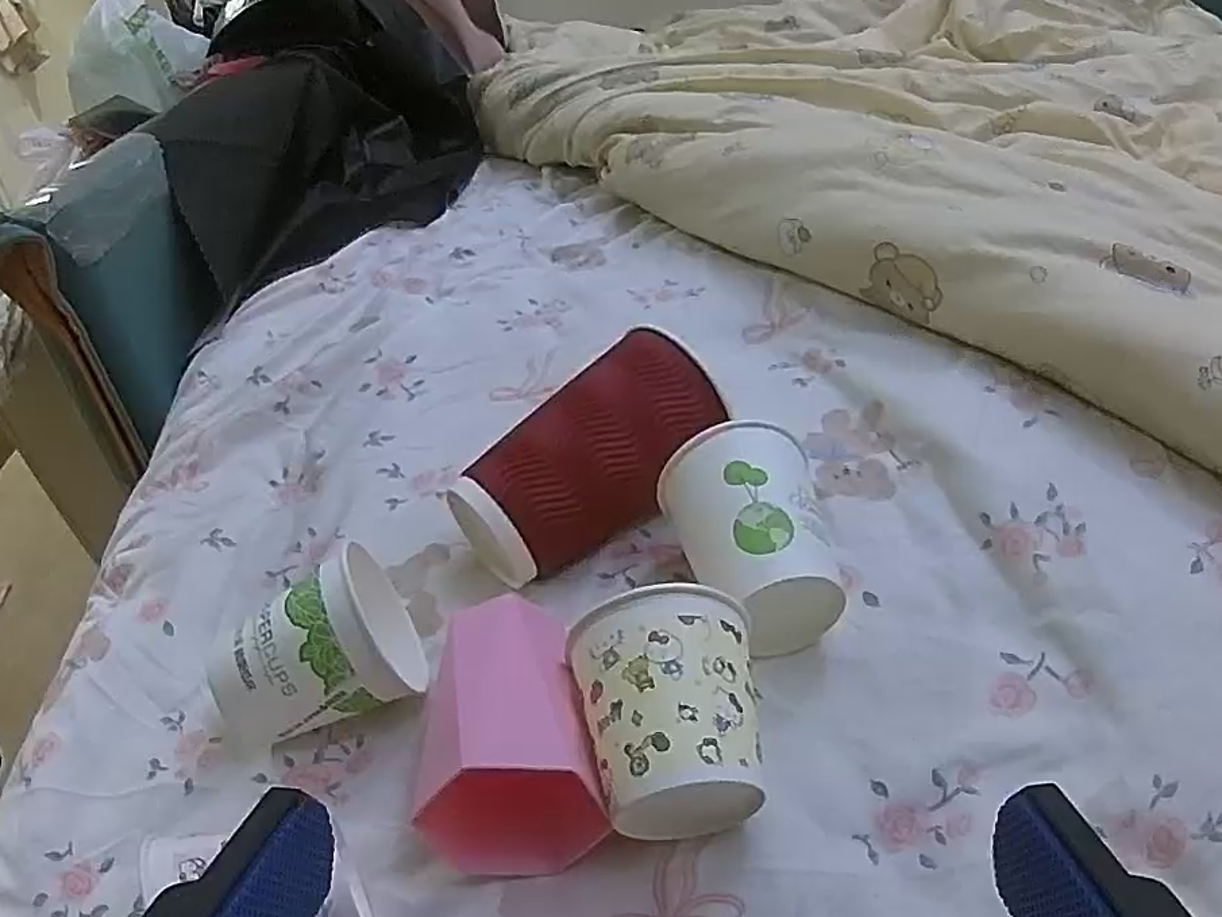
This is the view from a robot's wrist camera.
In the photo, the green globe appears, relative to the pink faceted cup at [501, 744], more to the right.
Measured along the camera's axes, the move that sends the green globe at [751, 528] to where the cartoon-print cup at [670, 711] is comes to 33 mm to the left, 61 mm down and 63 mm back.
the on-screen vertical direction for getting the red ribbed cup at [589, 454] to the cartoon-print cup at [670, 711] is down
